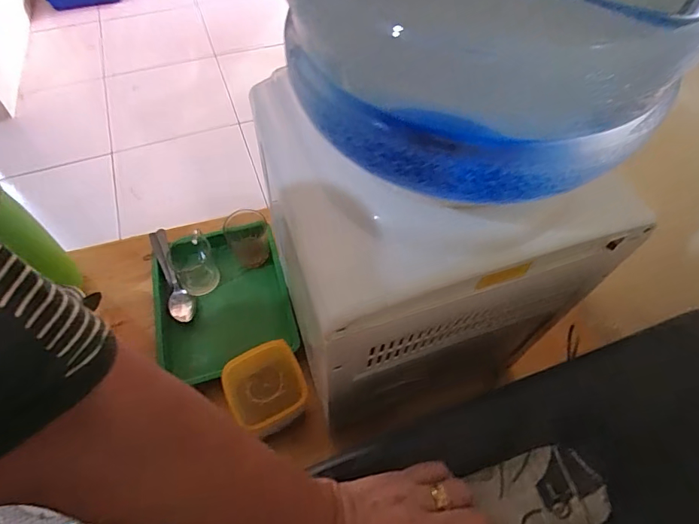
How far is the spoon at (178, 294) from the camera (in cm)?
75.5
